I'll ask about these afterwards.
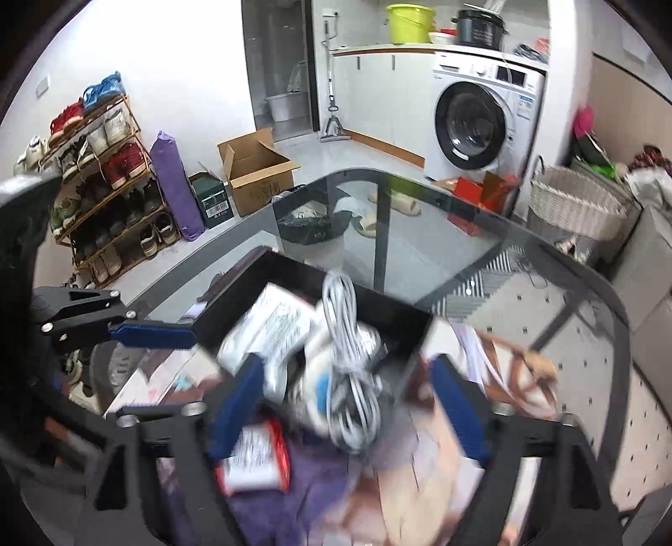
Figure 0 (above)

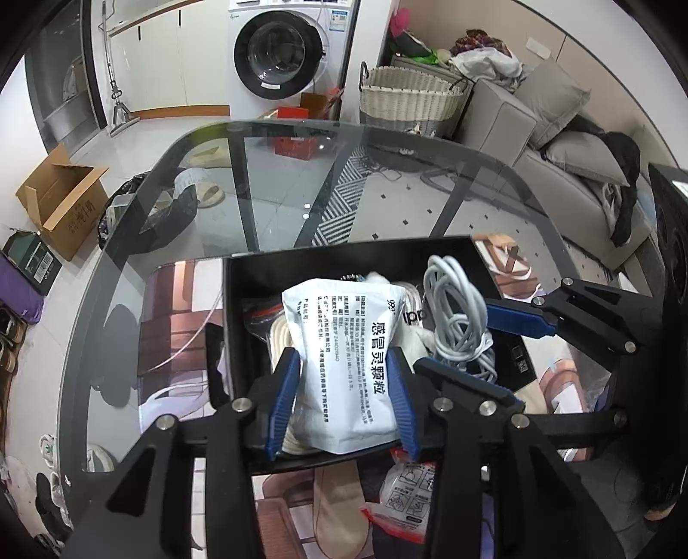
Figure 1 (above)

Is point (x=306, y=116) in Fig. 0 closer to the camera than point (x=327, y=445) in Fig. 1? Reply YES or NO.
NO.

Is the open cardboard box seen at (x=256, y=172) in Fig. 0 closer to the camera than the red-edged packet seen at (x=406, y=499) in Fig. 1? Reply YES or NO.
NO.

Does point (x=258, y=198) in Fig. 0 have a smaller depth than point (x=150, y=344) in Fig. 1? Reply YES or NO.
NO.

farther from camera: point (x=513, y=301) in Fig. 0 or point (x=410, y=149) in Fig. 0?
point (x=410, y=149) in Fig. 0

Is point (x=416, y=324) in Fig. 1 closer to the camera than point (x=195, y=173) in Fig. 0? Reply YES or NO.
YES.

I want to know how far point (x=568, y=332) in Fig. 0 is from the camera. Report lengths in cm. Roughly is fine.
26

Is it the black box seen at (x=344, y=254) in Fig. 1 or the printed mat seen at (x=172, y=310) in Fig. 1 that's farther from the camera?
printed mat

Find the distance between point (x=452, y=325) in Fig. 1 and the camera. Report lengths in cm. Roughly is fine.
13

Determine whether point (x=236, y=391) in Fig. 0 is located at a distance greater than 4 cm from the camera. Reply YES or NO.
YES.

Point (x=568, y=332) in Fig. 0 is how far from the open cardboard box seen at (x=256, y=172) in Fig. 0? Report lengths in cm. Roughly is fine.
124

